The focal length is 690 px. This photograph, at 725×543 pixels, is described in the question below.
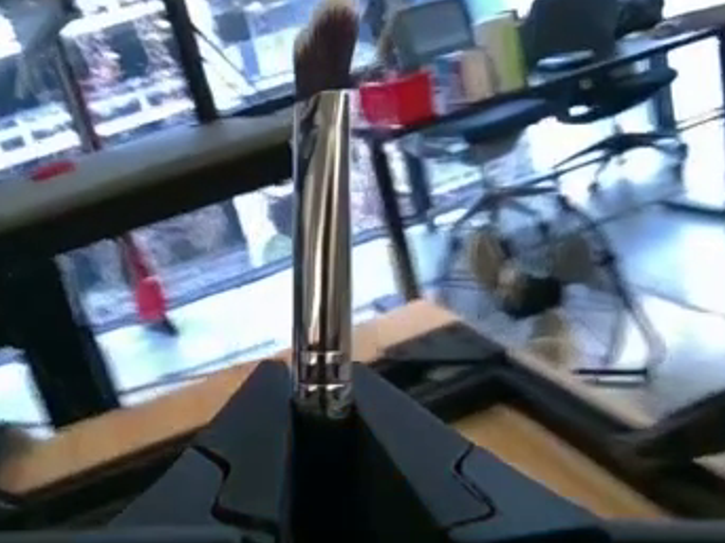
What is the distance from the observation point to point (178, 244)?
3.31m

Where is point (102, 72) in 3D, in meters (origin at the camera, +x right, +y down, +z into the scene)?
(-1.261, -0.968, 3.169)

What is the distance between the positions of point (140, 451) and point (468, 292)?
1.53 m

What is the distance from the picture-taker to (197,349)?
2789 millimetres

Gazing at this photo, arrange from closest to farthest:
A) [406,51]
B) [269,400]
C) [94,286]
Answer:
[269,400] → [406,51] → [94,286]

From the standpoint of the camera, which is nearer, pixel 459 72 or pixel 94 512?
pixel 94 512

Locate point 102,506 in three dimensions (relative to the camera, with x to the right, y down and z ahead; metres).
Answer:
(-0.141, 0.128, 0.356)

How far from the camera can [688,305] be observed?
2.37 m

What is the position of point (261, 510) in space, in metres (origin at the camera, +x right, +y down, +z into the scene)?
(-0.009, 0.021, 0.061)

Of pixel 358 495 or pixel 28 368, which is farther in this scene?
pixel 28 368

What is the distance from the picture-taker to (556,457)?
1.149 ft

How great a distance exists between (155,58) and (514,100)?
76.02 inches

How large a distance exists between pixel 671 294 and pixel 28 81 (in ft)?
9.17

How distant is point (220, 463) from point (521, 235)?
2.12 meters

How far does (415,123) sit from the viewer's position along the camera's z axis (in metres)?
1.97

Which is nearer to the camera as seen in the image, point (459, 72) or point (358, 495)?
point (358, 495)

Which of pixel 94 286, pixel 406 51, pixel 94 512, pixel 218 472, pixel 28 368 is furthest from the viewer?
pixel 94 286

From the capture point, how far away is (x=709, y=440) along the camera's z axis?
0.30 metres

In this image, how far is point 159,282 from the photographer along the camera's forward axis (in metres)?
3.29

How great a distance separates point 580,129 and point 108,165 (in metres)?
3.35

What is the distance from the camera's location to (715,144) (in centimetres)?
381.3

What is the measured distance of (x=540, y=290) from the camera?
5.835ft

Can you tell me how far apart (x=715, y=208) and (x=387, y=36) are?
60.11 inches
